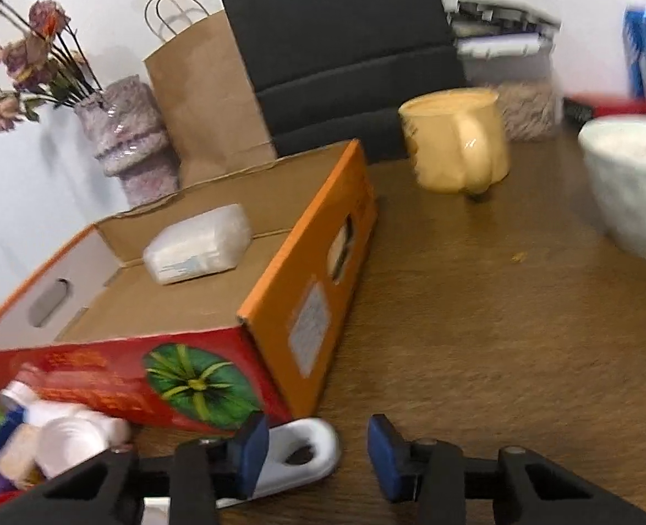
Prompt: How far back from the surface at column 361, row 375 is the surface at column 112, row 198 along the optical axis?
Response: 628 mm.

Prompt: Checking: how far is the surface at column 61, row 133 from my camera right now?
Response: 763 mm.

Prompt: Which is closest to the camera between the surface at column 349, row 10 and the surface at column 540, row 449?
Response: The surface at column 540, row 449.

Prompt: The surface at column 529, row 390 is less than 100 mm from camera, true? Yes or no?
Response: No.

Prompt: How far into the scene is the surface at column 81, row 346, counting from the camera?
Response: 174 mm.

